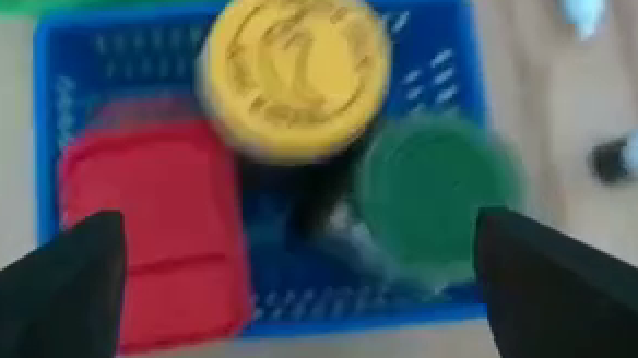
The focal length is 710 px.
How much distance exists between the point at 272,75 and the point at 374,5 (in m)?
0.08

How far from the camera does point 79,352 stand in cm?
8.3

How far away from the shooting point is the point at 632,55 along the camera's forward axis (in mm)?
318

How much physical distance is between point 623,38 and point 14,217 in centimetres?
26.8

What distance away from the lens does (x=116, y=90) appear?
11.03 inches

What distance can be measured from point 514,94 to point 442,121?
5.18 inches

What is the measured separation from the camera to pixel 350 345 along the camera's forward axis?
286mm

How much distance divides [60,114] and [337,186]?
0.334ft

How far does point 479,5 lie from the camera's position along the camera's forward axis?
1.025 feet

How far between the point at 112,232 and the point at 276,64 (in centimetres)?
9.7

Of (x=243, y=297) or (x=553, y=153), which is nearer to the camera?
(x=243, y=297)

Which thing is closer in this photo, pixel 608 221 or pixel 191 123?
pixel 191 123

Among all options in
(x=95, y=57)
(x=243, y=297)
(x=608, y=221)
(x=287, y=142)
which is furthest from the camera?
(x=608, y=221)

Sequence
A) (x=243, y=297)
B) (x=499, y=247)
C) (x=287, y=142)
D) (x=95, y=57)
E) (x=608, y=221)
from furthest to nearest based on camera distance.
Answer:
1. (x=608, y=221)
2. (x=95, y=57)
3. (x=243, y=297)
4. (x=287, y=142)
5. (x=499, y=247)

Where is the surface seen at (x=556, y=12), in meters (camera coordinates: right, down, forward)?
(0.102, -0.073, 0.316)

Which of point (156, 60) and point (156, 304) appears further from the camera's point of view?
point (156, 60)

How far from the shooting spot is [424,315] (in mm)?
235

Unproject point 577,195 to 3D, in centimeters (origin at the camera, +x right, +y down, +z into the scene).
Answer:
(10.5, 0.6, 30.6)

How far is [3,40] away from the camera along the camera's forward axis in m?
0.28

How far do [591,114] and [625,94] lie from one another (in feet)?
0.06

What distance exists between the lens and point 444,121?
0.619 ft

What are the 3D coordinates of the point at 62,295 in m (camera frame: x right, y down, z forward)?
(-0.028, 0.013, 0.076)

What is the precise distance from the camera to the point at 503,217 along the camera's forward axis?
0.11 metres
